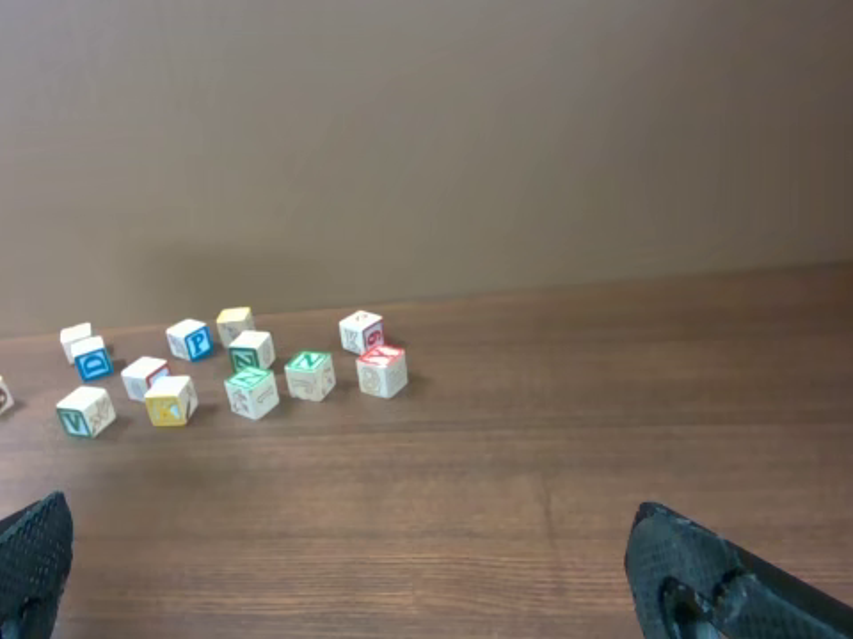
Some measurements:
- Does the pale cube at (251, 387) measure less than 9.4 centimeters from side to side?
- Yes
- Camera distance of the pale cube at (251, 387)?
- The camera sees the pale cube at (251, 387) at a depth of 45.8 centimeters.
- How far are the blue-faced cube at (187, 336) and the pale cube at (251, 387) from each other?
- The estimated distance from the pale cube at (251, 387) to the blue-faced cube at (187, 336) is 14.0 centimeters.
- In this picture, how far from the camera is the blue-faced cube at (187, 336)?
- The blue-faced cube at (187, 336) has a depth from the camera of 56.5 centimeters.
